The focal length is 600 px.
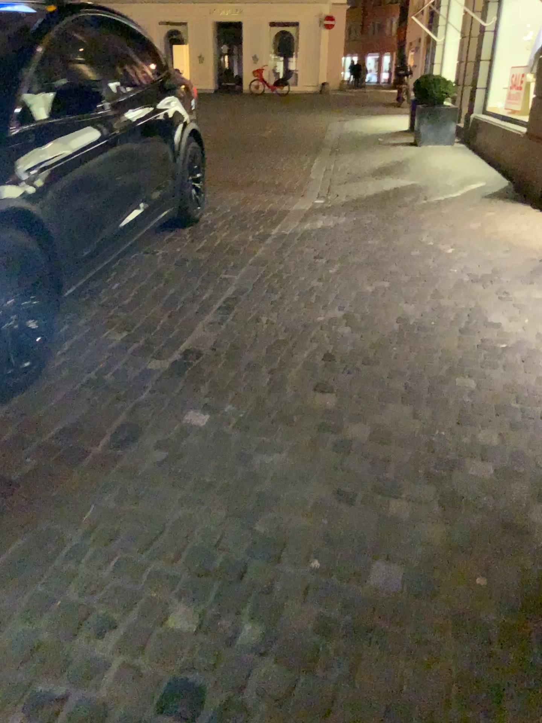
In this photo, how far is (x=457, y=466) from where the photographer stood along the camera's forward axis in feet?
7.25

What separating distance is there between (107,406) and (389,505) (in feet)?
4.09

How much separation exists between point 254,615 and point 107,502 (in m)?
0.67

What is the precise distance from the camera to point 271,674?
145 cm

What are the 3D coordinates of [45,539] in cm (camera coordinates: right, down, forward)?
(-69, 57, 184)

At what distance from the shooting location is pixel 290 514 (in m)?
1.97

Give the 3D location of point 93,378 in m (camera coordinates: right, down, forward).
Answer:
(-0.81, 0.11, 2.75)

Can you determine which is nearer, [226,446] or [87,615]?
[87,615]

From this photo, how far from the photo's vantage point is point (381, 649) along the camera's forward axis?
4.98ft

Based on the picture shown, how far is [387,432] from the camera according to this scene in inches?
95.1

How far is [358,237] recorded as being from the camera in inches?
197

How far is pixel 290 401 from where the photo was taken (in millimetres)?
2621

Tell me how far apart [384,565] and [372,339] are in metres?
1.62

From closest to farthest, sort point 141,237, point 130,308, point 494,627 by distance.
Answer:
point 494,627
point 130,308
point 141,237

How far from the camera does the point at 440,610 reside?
162 cm

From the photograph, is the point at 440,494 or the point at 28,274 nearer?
the point at 440,494

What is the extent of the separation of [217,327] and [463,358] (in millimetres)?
1303

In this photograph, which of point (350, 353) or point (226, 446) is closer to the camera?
point (226, 446)

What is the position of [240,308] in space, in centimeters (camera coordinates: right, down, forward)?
(-18, -27, 357)

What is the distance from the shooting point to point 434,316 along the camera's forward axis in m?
3.51

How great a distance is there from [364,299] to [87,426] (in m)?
1.99

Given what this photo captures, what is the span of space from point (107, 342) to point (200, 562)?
5.26 feet

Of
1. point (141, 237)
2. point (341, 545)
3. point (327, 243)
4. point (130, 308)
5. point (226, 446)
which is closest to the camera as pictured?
point (341, 545)
